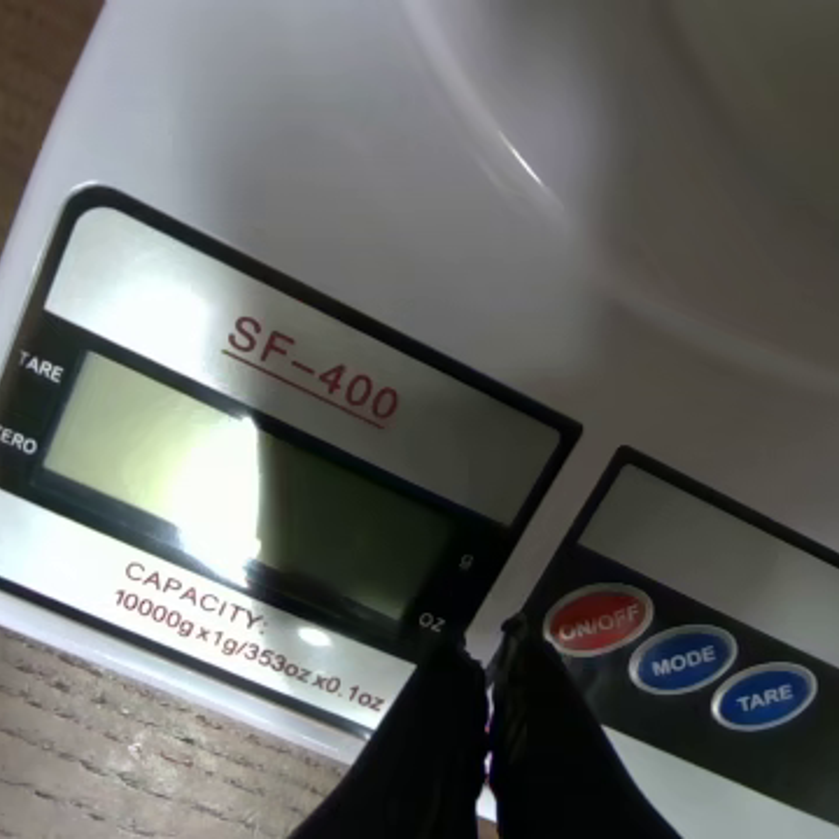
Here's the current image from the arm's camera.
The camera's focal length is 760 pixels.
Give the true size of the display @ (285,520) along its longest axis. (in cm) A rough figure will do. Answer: Best guess, 5cm.
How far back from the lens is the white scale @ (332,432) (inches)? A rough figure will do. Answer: I'd estimate 4in.
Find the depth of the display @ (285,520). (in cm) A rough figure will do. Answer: 10cm or so.
